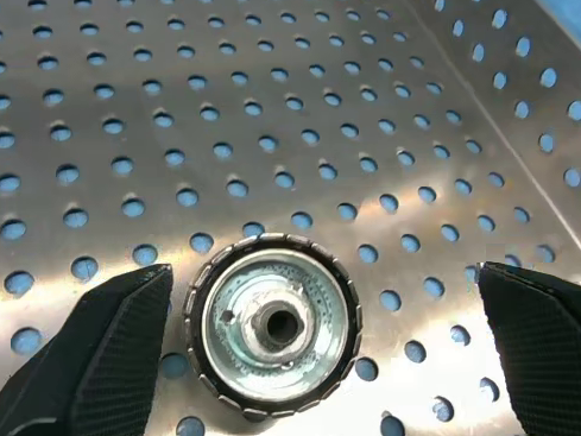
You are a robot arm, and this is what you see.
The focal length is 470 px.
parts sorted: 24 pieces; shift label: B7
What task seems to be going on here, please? The gripper seems to be getting ready to pick up a round part from the surface below it.
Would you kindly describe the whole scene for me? A round metal part with a hole in its centre and a dark, notched rim rests on a shiny metal surface full of small round holes. Two black, ribbed gripper fingers reach in from the lower left and the right, on either side of the part. Bright light reflects off the metal, and the surface has a crease running down its right side.
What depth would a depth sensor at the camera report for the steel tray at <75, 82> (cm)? 18.7
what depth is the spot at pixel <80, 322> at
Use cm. 7.2
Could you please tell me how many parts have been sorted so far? 24 pieces
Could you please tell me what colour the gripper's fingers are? The gripper's fingers are black.
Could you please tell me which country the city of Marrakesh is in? Marrakesh is in Morocco.
